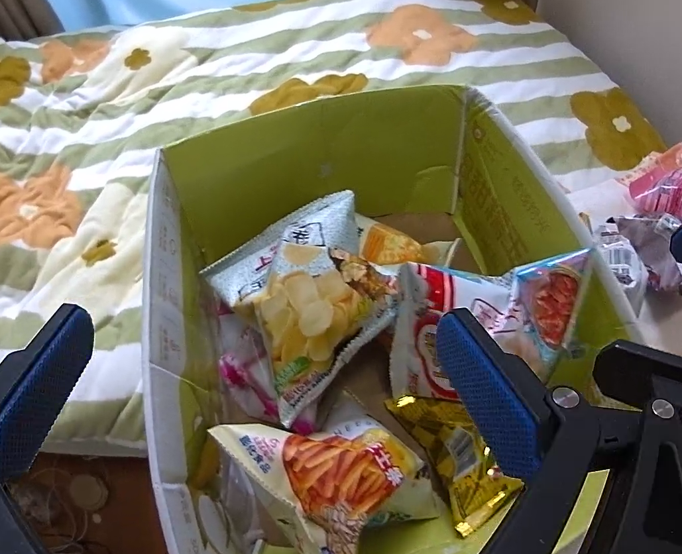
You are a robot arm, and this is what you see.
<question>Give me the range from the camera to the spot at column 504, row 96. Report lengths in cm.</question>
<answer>76.5 centimeters</answer>
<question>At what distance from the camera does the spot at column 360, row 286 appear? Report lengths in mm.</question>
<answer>231 millimeters</answer>
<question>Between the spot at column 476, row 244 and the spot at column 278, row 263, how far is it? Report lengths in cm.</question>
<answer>19.9 centimeters</answer>
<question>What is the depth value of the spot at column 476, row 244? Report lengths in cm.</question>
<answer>35.3 centimeters</answer>
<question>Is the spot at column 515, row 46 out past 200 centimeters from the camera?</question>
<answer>no</answer>
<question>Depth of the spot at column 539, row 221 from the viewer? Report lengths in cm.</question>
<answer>26.0 centimeters</answer>
